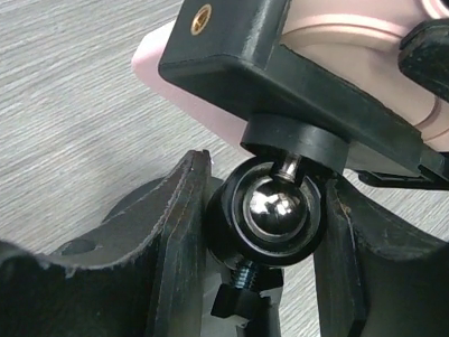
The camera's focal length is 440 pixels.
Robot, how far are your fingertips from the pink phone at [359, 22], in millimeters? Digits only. 71
